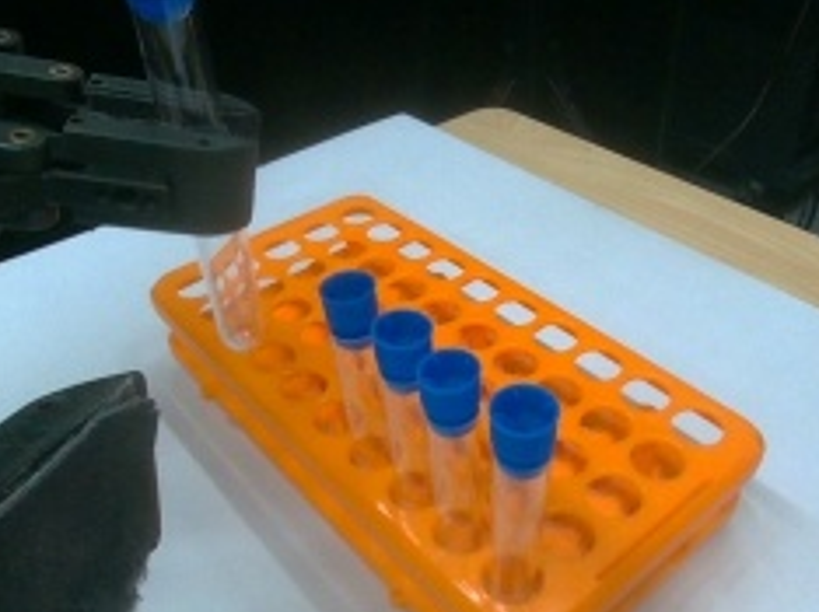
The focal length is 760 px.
* **nearer the camera, the orange rack at (656, 459) or the blue cap at (449, 368):** the blue cap
